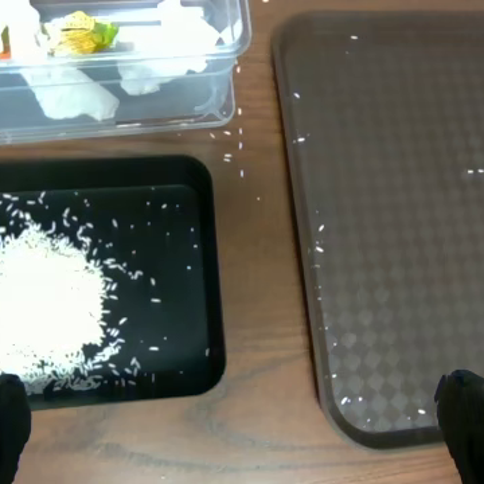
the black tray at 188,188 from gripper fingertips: 30.4 centimeters
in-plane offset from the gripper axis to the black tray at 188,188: 3.7 centimeters to the left, then 5.5 centimeters down
